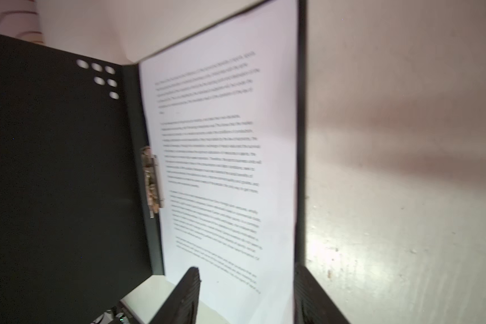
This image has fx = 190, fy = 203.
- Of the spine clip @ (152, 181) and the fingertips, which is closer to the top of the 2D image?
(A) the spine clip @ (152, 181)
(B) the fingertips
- (A) the spine clip @ (152, 181)
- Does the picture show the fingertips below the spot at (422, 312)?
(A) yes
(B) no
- (B) no
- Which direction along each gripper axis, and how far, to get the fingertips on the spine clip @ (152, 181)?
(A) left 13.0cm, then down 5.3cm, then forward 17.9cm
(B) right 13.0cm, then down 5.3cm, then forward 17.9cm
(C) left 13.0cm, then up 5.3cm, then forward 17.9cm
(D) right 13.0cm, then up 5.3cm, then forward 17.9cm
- (A) left 13.0cm, then down 5.3cm, then forward 17.9cm
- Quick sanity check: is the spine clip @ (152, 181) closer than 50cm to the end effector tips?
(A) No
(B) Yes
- (B) Yes
